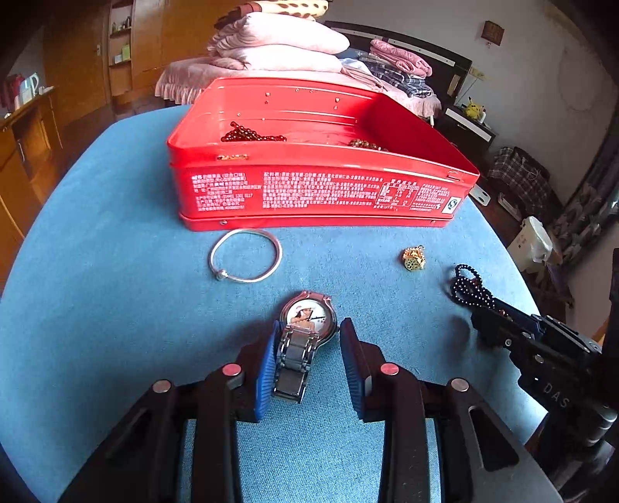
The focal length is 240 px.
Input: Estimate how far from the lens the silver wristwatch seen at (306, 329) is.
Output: The camera is 0.114 meters from the silver wristwatch seen at (306, 329).
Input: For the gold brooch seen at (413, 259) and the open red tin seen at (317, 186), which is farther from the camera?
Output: The gold brooch is the more distant one.
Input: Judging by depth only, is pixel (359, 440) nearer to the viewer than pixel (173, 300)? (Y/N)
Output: Y
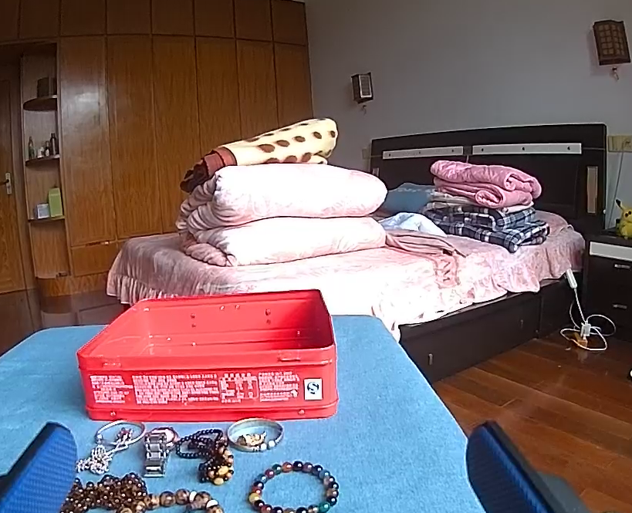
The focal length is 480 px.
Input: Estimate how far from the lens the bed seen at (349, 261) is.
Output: The camera is 1.558 meters from the bed seen at (349, 261).
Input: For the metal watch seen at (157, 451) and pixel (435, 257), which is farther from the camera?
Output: Pixel (435, 257) is the more distant one.
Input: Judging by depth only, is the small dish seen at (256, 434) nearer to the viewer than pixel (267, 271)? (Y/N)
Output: Y
